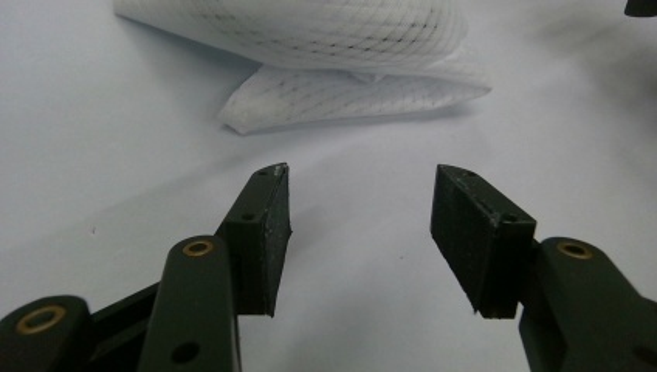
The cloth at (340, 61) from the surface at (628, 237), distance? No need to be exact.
Approximately 19 centimetres.

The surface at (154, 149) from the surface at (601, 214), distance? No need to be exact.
Approximately 23 centimetres.

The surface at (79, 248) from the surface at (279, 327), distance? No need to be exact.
Approximately 7 centimetres.

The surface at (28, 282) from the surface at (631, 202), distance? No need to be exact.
Approximately 29 centimetres.

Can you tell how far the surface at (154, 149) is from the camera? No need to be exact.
That's 13 centimetres.

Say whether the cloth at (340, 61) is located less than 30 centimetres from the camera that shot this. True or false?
True

